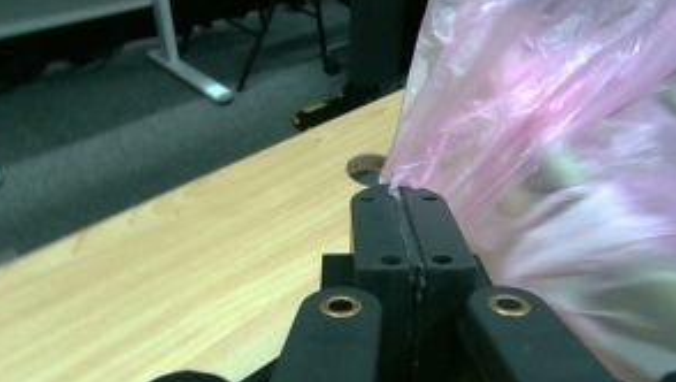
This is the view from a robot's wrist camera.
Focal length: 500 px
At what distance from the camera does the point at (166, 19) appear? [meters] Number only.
1.91
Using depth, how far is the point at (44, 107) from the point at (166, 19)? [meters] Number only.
0.53
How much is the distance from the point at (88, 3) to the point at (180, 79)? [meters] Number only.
0.38
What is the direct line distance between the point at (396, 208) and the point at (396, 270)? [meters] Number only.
0.03
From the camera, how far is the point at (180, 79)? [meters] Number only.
1.97
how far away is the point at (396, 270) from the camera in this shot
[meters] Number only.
0.08
